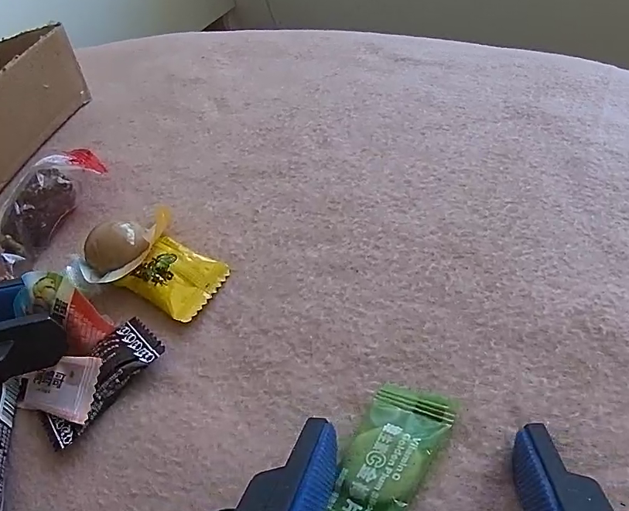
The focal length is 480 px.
Find the distance between point (207, 466) and the camera.
[A] 4.9 in [B] 9.3 in
=> [A]
Estimate the distance that separates the pink-covered table at (572, 211) and the green candy packet at (391, 471).
[A] 1.1 in [B] 9.3 in [C] 4.5 in [D] 2.2 in
=> [C]
How far does the camera sit from the pink-covered table at (572, 211)?
[A] 1.4 in [B] 0.6 in [C] 6.2 in [D] 2.9 in
=> [C]
